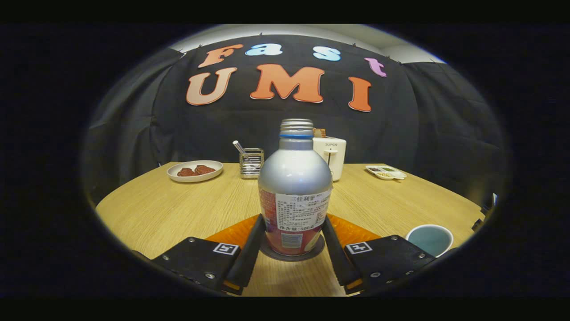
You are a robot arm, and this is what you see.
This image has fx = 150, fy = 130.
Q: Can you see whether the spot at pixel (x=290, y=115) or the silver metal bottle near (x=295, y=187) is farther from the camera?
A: spot at pixel (x=290, y=115)
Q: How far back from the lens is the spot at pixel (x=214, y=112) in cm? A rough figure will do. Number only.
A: 63
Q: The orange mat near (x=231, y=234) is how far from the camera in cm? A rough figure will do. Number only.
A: 10
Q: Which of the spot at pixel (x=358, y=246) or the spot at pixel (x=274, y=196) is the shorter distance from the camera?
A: spot at pixel (x=358, y=246)
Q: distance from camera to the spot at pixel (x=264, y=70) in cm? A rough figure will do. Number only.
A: 57
